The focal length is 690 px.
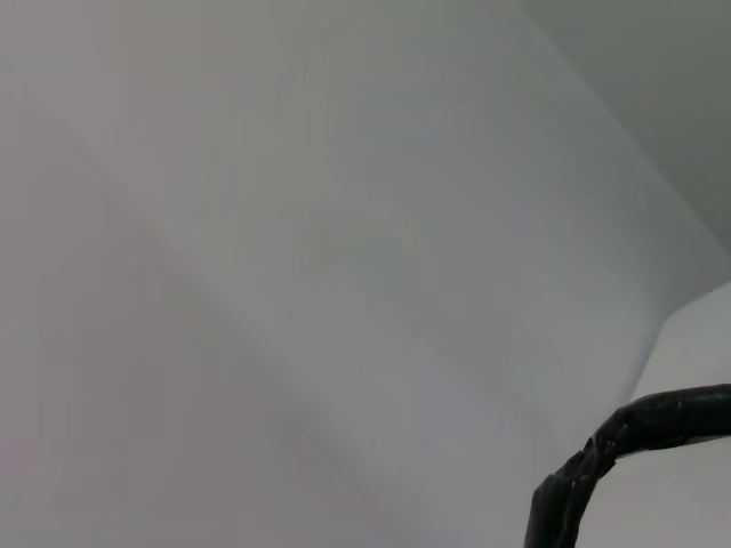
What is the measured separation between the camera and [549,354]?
606 mm

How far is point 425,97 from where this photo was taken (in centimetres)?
64.7

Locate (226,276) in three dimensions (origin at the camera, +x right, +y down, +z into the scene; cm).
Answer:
(-8.6, 0.0, 45.6)

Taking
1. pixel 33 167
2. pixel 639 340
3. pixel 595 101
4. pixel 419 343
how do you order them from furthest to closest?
pixel 595 101, pixel 639 340, pixel 419 343, pixel 33 167

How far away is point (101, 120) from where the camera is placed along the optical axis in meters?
0.45

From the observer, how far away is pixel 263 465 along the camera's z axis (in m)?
0.42

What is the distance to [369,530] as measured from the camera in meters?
0.45

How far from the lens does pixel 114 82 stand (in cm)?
46.6

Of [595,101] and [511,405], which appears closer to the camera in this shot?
[511,405]

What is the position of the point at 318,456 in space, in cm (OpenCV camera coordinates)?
(-2.5, 11.5, 44.6)

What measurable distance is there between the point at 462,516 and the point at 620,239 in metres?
0.38

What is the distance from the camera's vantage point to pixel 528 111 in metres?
0.73

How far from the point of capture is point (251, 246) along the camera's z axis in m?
0.48

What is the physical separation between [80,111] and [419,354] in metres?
0.29

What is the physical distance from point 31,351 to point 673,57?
68.0cm

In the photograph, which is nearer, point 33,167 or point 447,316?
point 33,167

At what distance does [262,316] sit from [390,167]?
19.5 centimetres
